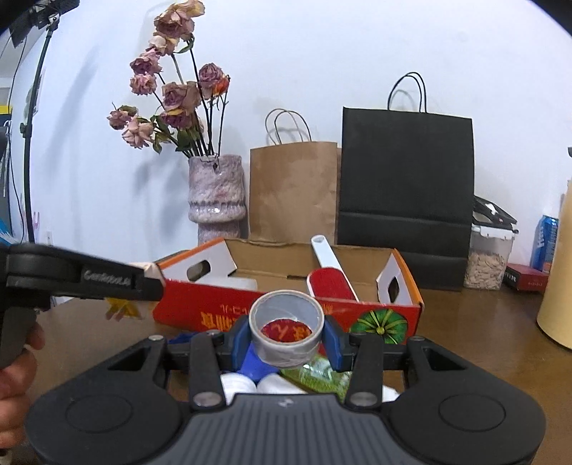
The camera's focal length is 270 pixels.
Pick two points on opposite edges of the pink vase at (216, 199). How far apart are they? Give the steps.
True span ≈ 12.8 cm
Edge pixels: (188, 201), (245, 197)
Span in pixels = √((245 − 188)² + (201 − 197)²) = 57 px
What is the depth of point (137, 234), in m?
0.812
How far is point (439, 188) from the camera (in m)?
0.405
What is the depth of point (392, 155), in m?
0.423
